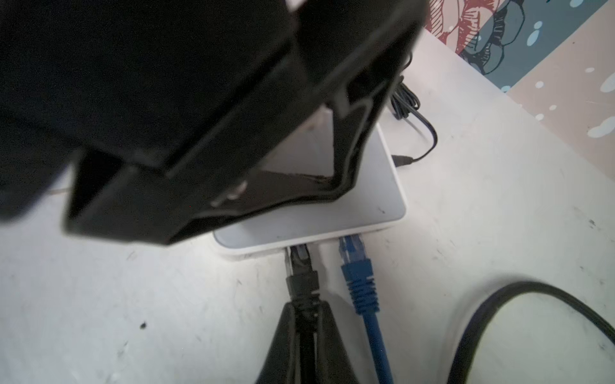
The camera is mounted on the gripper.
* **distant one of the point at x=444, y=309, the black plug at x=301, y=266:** the point at x=444, y=309
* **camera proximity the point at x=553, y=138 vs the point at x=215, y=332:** the point at x=215, y=332
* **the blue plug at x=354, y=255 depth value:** 0.107 metres
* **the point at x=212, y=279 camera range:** 0.097 metres
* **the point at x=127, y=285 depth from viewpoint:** 0.087 metres
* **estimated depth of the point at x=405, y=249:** 0.134 metres
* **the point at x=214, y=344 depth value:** 0.087 metres
